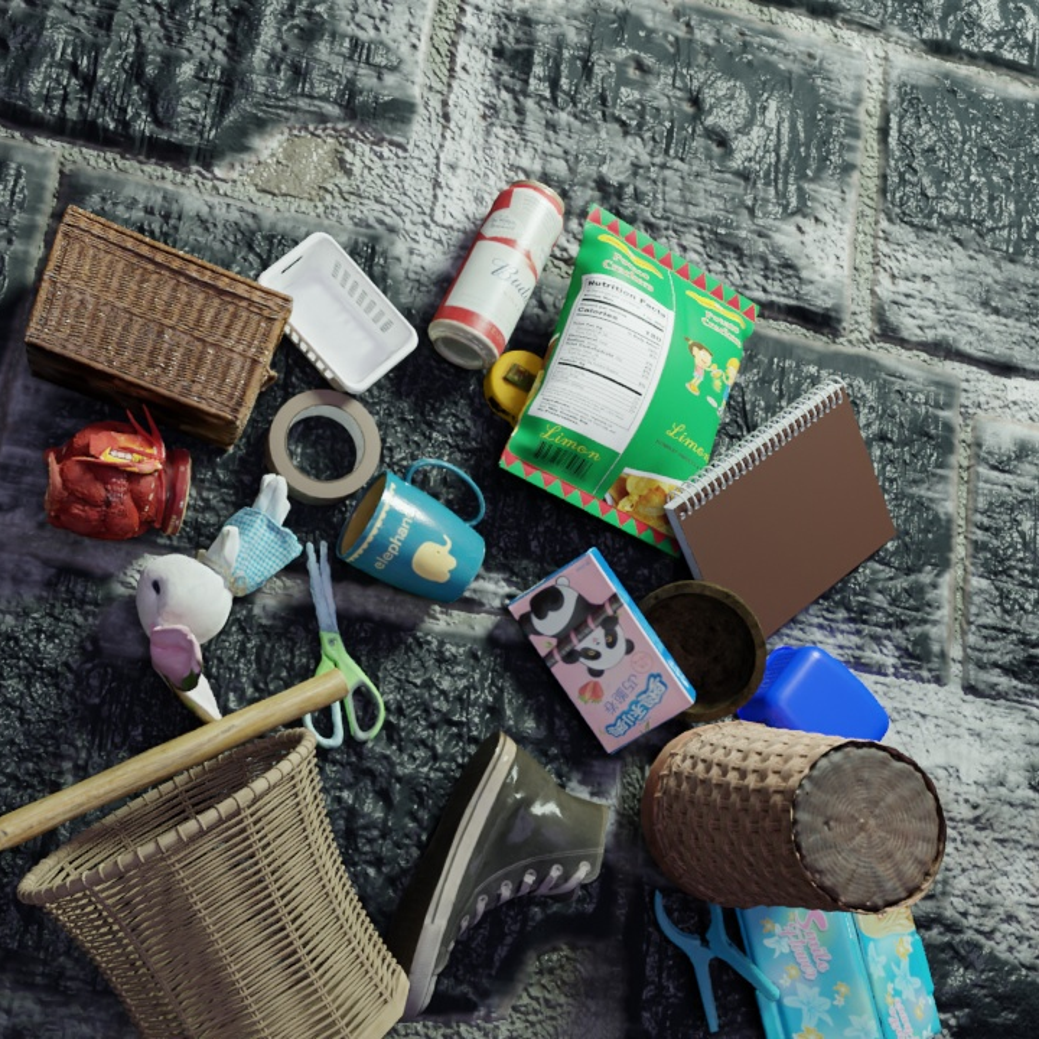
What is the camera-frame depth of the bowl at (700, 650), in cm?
113.6
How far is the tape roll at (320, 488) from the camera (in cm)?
111.2
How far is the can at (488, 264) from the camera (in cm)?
116.5
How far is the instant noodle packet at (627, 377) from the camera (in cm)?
115.7
